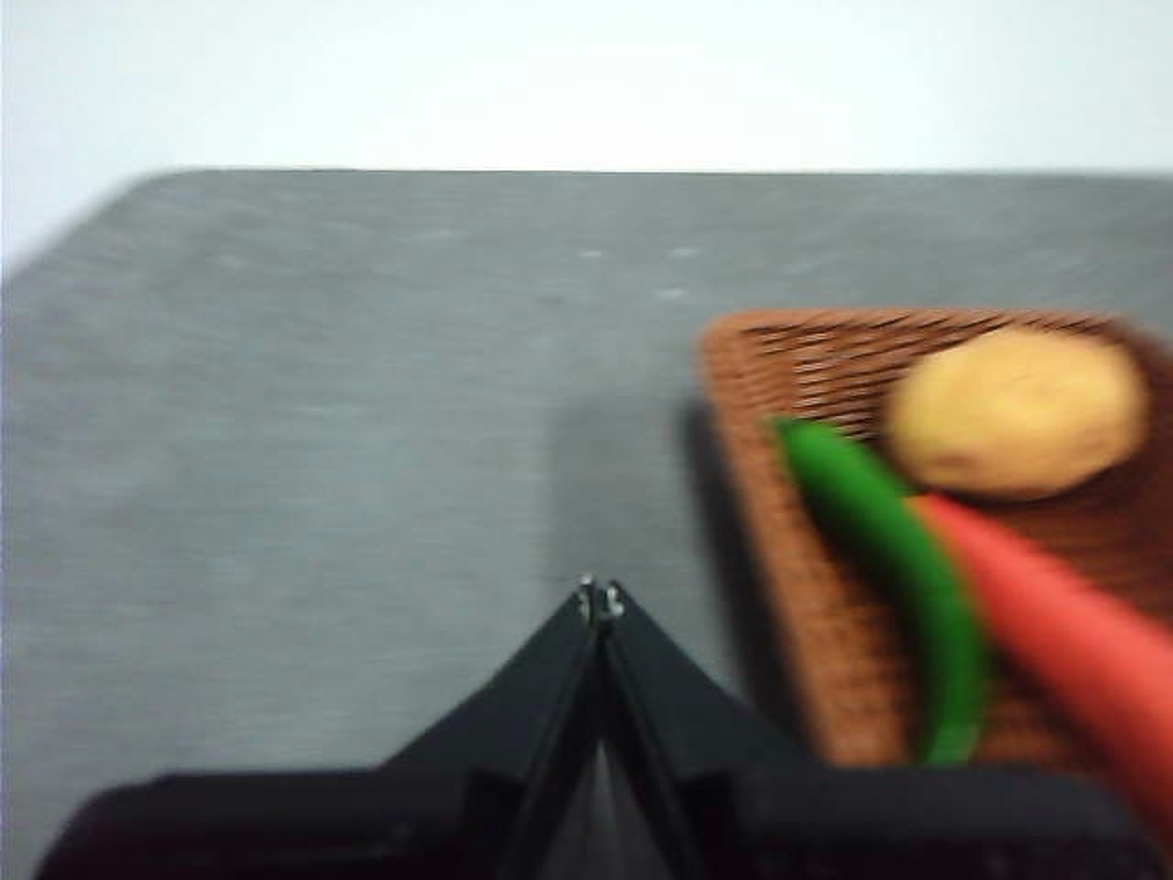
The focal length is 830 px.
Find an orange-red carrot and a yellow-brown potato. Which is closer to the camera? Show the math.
Orange-red carrot: at (1065, 624), depth ≈ 24.3 cm
Yellow-brown potato: at (1018, 413), depth ≈ 29.5 cm
Depths: 24.3 < 29.5
Closer: orange-red carrot
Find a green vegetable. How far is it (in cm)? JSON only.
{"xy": [897, 569], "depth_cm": 26.6}
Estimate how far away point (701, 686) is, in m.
0.095
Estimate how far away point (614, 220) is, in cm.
63.0
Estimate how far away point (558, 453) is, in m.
0.370
